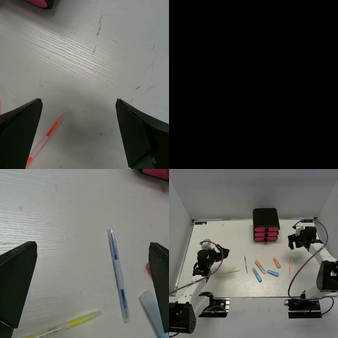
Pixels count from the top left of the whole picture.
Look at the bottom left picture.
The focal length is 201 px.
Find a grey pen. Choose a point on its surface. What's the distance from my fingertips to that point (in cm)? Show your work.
Where the fingertips would meet: pixel (91, 246), depth ≈ 14.9 cm
Grey pen: pixel (118, 273), depth ≈ 32.9 cm
Ahead = object depth − fingertip depth = 32.9 − 14.9 = 18.0 cm
Right of the fingertips ≈ 3.7 cm
Down from the fingertips ≈ 6.5 cm
Straight-line distance = √(ahead² + right² + down²) = √(18.0² + 3.7² + 6.5²) = 19.5 cm
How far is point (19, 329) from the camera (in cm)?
23.4
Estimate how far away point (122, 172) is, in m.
0.402
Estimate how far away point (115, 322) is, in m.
0.310
